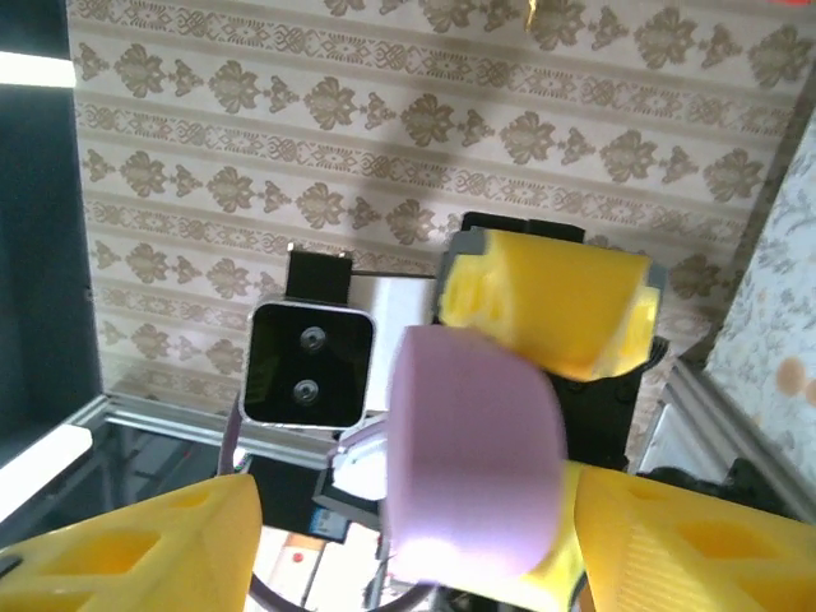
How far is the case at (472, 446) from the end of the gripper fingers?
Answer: 2.7 centimetres
